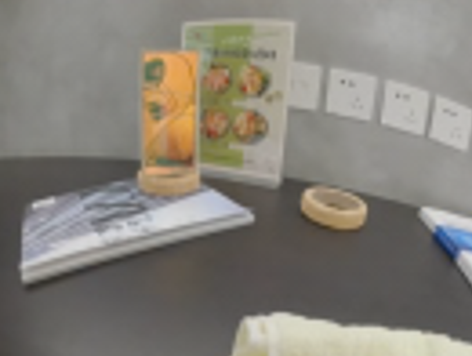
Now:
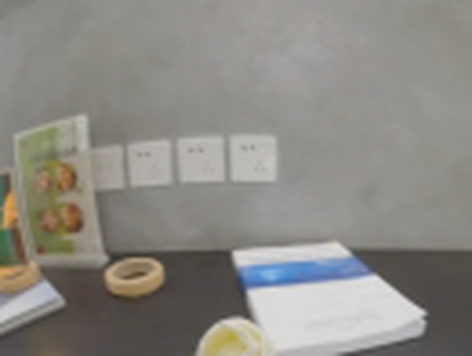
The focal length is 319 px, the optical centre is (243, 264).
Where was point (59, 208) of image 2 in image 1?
[235, 113]
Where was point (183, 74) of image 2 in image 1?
[398, 20]
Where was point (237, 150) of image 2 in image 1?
[440, 111]
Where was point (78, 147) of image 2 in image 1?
[278, 51]
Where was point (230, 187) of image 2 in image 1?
[425, 143]
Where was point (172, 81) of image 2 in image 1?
[386, 23]
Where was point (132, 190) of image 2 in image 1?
[325, 116]
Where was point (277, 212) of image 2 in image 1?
[459, 181]
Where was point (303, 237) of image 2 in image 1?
out of view
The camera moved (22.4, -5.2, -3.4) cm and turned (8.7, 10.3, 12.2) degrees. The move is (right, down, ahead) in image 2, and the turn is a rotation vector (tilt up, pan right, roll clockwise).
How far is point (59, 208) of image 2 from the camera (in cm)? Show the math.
Same point in image 1: (235, 113)
Lens distortion: too large to triangulate
Depth ≈ 57.5 cm
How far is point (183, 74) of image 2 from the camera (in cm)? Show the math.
Same point in image 1: (398, 20)
Lens distortion: too large to triangulate
Depth ≈ 52.4 cm
